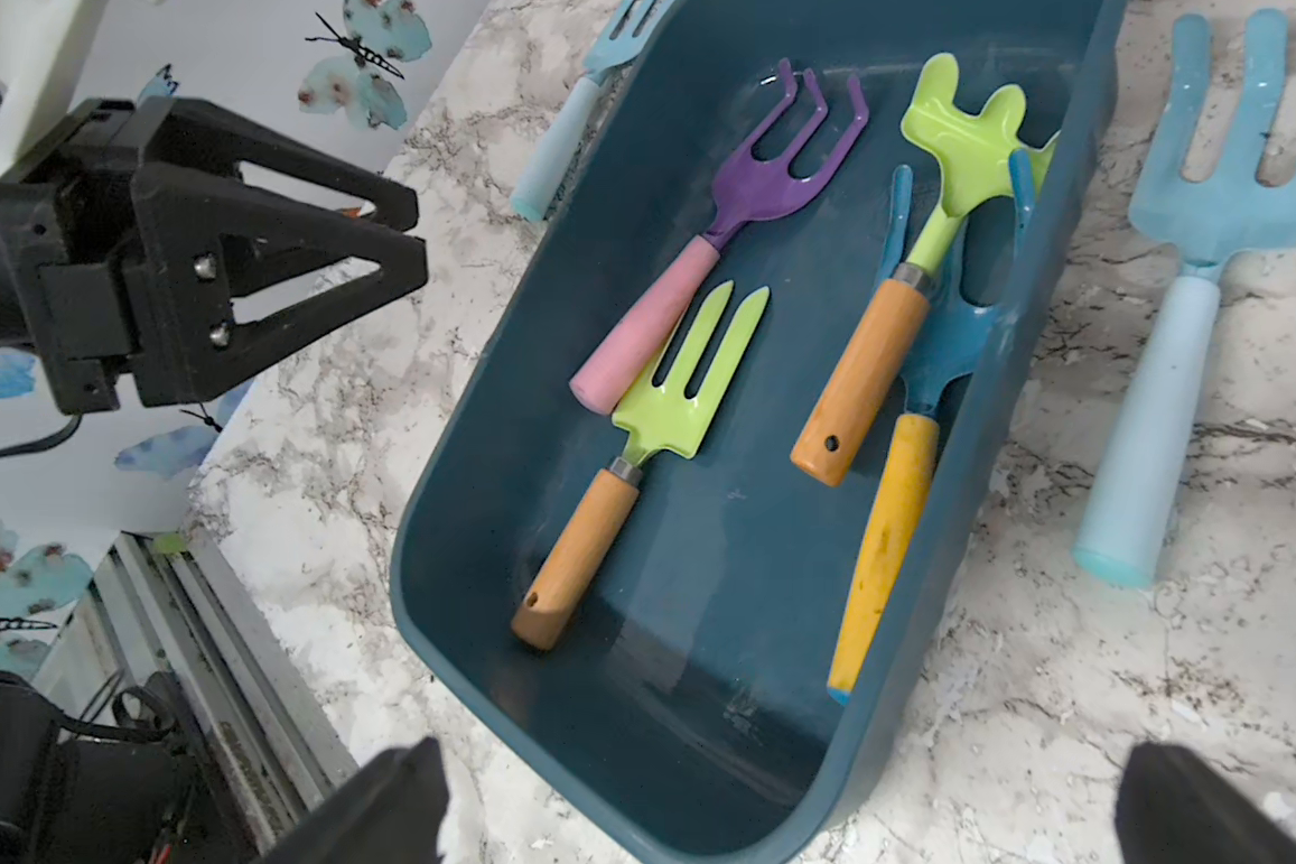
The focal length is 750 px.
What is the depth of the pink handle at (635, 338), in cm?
36.6
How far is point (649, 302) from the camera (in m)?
0.378
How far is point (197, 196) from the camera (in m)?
0.212
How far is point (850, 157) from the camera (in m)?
0.385
